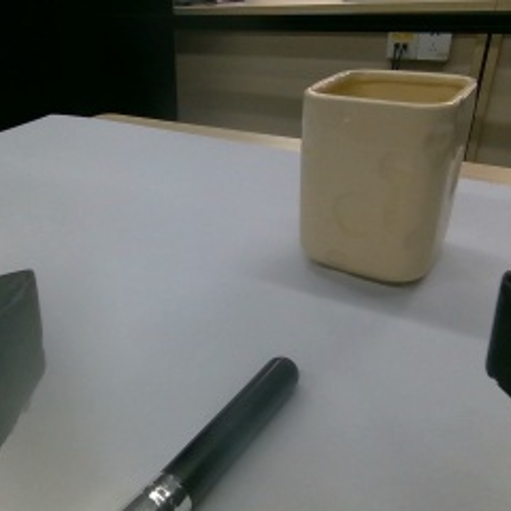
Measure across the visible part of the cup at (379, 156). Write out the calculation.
Physical size ~ 13.1 cm
Edge pixels: (362, 275), (393, 71)
Size in the image = sqrt((393 - 362)**2 + (275 - 71)**2) = 206 px
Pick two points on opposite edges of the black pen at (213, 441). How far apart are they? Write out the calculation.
Physical size ~ 1.7 cm
Edge pixels: (202, 430), (233, 461)
Size in the image = sqrt((233 - 202)**2 + (461 - 430)**2) = 44 px
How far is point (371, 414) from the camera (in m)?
0.201
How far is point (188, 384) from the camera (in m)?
0.222
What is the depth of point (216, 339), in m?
0.248
